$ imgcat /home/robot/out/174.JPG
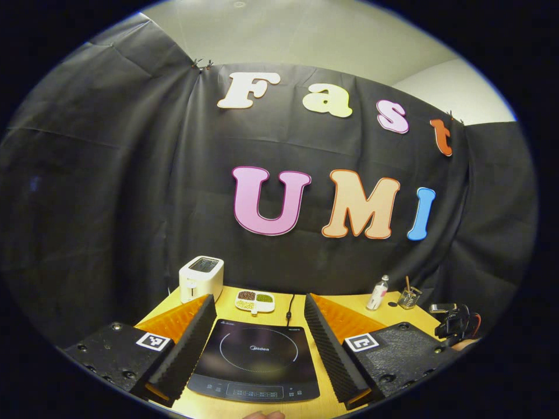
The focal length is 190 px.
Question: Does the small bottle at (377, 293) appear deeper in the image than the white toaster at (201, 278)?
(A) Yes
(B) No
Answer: A

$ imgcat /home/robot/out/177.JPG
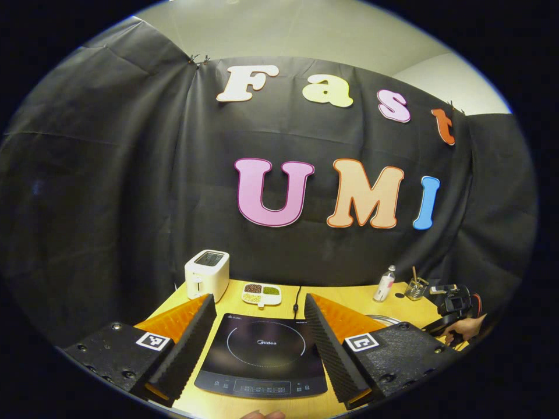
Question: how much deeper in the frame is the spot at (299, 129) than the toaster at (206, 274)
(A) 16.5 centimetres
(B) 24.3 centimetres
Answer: A

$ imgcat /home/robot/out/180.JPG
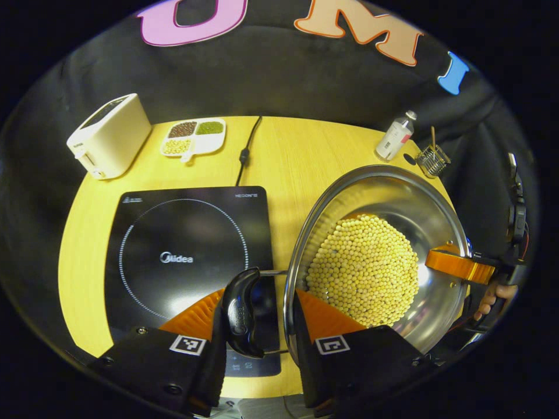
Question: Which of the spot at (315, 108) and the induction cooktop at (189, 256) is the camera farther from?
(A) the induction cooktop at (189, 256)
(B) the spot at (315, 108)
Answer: B

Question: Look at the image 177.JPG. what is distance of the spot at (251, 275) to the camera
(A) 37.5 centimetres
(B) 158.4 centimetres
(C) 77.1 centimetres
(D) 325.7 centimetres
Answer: C

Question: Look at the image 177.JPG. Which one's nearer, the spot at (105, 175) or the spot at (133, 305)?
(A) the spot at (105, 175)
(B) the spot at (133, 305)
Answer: A

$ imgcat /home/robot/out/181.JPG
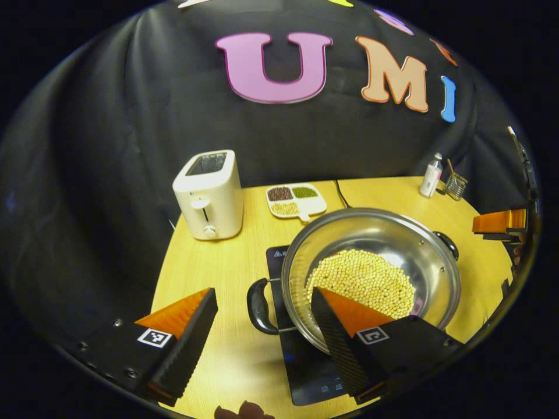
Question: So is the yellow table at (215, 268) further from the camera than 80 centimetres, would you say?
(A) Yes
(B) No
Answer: B

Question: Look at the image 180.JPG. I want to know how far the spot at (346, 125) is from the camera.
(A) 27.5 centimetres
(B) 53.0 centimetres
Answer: B

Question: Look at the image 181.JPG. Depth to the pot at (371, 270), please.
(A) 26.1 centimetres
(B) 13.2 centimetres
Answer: A

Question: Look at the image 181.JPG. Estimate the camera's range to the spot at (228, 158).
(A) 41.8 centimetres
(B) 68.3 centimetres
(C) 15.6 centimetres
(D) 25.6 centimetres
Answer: A

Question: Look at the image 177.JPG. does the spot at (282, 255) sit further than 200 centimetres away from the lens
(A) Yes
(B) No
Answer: B

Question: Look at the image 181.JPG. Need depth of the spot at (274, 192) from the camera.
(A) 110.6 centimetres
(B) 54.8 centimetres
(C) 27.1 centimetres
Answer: B

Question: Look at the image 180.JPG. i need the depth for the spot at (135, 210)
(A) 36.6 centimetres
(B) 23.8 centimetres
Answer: B

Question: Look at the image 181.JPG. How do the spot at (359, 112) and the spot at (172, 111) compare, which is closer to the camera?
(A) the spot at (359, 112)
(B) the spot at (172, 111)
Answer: B

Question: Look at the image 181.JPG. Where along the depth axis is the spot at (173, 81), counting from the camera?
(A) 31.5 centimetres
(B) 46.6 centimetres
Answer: A

